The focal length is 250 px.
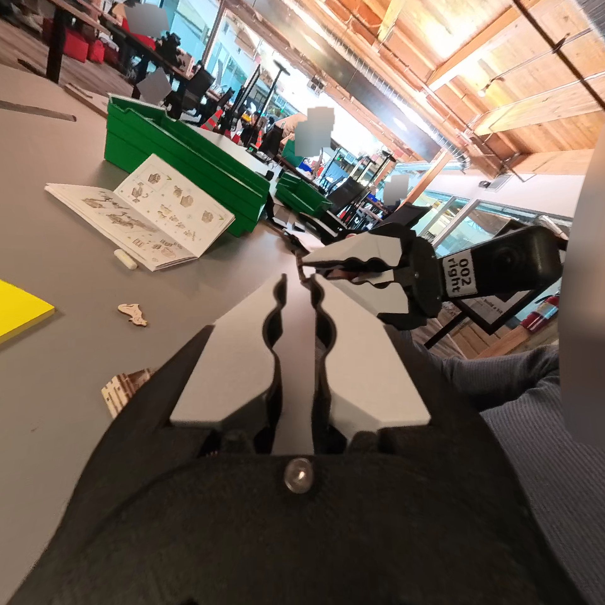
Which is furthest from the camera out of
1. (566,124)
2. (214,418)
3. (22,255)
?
(566,124)

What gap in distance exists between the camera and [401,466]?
0.05m

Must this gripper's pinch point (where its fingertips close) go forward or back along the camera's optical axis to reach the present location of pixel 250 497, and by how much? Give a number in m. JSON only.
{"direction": "back", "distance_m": 0.105}

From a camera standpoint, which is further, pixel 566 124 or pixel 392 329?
pixel 566 124

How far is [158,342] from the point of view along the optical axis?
0.24 m

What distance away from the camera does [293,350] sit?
356 mm

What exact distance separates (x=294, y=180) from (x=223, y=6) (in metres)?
6.40

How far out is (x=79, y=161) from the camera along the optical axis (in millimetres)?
400

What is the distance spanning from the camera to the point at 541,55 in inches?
120.84

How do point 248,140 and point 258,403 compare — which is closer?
point 258,403

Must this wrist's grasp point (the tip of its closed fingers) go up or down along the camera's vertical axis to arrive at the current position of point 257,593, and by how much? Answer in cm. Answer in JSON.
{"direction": "down", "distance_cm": 5.8}

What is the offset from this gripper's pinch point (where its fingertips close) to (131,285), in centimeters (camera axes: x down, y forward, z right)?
(-0.4, 12.2, -18.5)

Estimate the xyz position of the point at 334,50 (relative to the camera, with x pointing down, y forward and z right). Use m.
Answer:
(-4.715, 4.751, 0.605)

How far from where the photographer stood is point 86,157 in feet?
1.39

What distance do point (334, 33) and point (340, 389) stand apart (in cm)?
653.1

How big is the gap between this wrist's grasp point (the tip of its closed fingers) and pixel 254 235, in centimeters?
48.9

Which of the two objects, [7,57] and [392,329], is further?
[7,57]

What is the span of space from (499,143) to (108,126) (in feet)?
22.25

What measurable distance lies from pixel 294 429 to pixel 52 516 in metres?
0.17

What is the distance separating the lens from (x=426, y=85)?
4.51m

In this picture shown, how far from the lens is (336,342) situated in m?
0.09

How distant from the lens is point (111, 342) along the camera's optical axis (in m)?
0.21

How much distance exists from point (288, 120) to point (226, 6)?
3.16m

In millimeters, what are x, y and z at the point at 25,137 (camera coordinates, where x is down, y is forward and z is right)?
(-237, 363, -397)

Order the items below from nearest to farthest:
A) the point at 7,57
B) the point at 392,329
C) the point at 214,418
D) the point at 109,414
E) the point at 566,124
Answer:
1. the point at 214,418
2. the point at 392,329
3. the point at 109,414
4. the point at 7,57
5. the point at 566,124

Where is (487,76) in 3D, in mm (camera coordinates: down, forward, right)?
(-3536, 3975, 2899)

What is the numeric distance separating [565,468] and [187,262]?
0.47 meters
